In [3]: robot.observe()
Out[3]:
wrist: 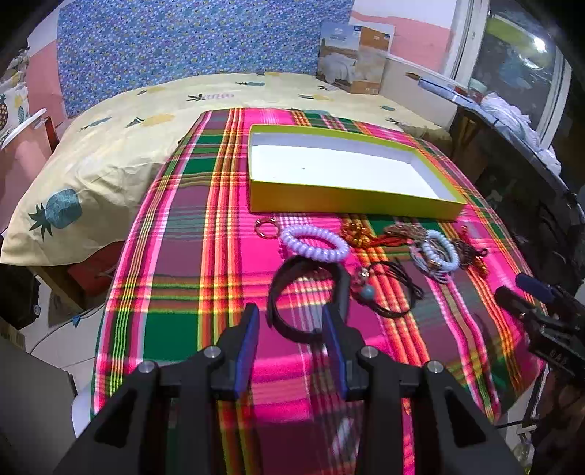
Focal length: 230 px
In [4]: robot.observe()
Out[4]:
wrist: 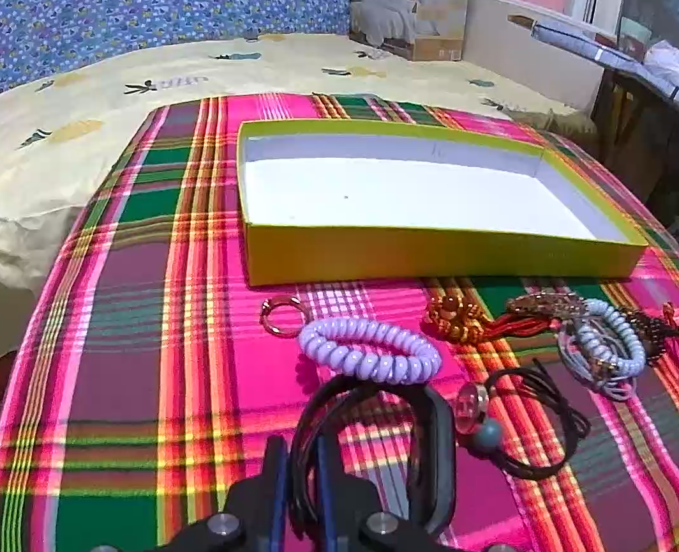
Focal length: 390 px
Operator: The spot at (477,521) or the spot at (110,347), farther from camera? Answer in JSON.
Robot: {"result": "spot at (110,347)"}
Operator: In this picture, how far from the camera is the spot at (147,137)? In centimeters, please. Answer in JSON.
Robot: {"result_cm": 32.2}
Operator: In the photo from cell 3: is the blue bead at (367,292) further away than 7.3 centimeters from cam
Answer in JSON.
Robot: {"result": true}
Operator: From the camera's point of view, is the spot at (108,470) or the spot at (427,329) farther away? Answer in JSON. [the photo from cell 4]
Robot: {"result": "spot at (427,329)"}
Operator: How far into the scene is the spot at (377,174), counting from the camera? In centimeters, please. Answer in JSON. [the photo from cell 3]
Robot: {"result_cm": 28.5}
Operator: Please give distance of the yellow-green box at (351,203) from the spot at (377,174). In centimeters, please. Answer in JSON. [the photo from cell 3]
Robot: {"result_cm": 11.9}
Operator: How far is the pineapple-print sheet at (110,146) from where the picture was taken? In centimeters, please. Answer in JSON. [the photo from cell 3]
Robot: {"result_cm": 38.8}
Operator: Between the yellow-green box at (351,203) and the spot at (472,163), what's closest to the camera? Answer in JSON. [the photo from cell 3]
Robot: {"result": "yellow-green box at (351,203)"}
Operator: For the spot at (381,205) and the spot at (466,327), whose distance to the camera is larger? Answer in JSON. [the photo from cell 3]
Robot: {"result": "spot at (381,205)"}
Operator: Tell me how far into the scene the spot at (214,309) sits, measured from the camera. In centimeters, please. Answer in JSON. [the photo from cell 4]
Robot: {"result_cm": 16.8}
